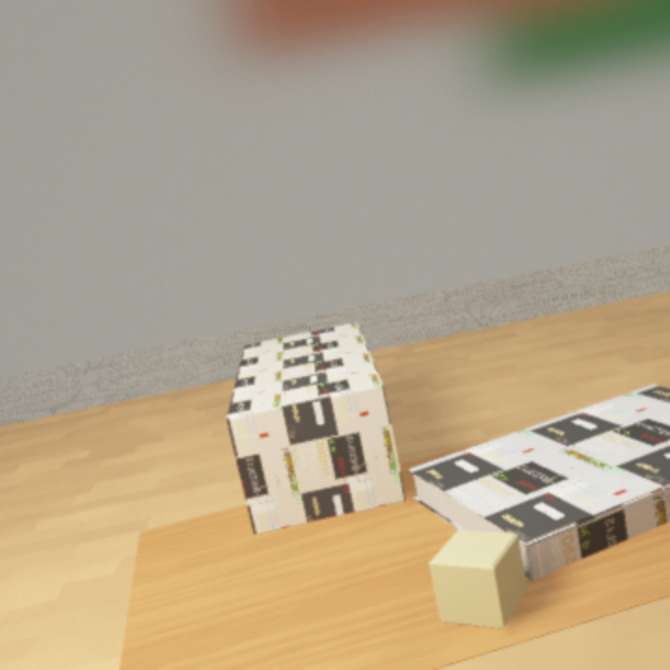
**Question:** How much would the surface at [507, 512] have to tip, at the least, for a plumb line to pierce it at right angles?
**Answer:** Around 0°

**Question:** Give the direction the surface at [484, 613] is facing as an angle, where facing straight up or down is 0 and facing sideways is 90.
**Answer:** Around 90°

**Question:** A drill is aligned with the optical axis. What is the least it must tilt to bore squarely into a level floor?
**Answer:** Around 78°

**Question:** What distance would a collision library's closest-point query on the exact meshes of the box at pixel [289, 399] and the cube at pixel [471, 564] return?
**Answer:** Around 11.9 cm

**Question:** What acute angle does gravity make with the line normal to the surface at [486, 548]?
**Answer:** Around 0°

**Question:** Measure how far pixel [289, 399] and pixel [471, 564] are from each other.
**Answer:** Around 18.7 cm

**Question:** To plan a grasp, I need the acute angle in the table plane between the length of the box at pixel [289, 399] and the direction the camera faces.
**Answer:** Around 1°

